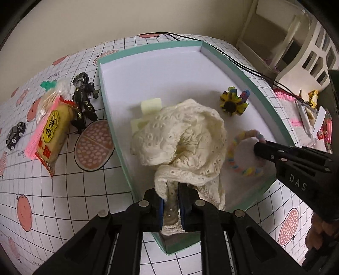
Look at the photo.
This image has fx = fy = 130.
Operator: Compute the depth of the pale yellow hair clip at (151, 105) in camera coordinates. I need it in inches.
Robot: 5.1
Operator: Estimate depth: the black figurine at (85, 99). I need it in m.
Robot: 0.140
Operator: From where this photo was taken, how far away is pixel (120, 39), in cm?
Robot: 25.9
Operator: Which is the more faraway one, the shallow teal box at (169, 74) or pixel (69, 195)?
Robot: shallow teal box at (169, 74)
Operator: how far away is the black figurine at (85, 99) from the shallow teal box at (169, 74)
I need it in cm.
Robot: 13.9
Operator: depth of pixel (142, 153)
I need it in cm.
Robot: 9.6
